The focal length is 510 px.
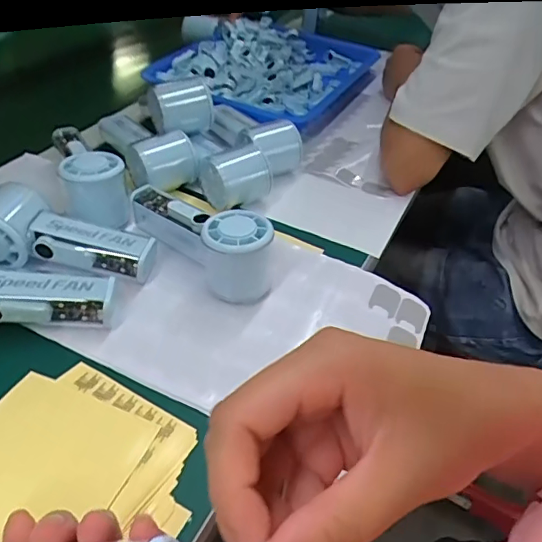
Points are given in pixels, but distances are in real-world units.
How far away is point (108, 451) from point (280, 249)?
0.231m

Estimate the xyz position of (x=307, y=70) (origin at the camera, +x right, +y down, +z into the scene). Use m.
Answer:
(0.058, -0.315, 0.802)

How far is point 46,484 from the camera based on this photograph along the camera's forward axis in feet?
1.029

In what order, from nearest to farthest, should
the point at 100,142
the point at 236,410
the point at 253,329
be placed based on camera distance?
the point at 236,410
the point at 253,329
the point at 100,142

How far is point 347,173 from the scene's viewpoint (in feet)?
1.973

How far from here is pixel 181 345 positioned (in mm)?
385

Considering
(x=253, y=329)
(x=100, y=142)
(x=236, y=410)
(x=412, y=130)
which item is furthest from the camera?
(x=100, y=142)

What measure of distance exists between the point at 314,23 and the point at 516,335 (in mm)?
675

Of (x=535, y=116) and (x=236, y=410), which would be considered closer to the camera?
(x=236, y=410)

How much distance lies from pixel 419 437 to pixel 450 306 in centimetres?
59.7

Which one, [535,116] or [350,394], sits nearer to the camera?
[350,394]

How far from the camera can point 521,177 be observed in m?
0.614

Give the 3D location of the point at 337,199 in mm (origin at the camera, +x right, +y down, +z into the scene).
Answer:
(79, -86, 609)

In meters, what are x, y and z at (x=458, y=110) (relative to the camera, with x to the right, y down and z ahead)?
(0.192, -0.165, 0.523)

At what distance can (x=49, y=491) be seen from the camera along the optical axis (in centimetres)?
31.0

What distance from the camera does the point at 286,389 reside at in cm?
16.5

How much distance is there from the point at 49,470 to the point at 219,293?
180mm

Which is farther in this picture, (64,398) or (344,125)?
(344,125)

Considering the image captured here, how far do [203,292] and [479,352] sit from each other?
18.92 inches

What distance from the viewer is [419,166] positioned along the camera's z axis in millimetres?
563

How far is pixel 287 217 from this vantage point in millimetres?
635

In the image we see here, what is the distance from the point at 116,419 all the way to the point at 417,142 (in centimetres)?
40.5

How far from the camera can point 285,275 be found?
450 mm
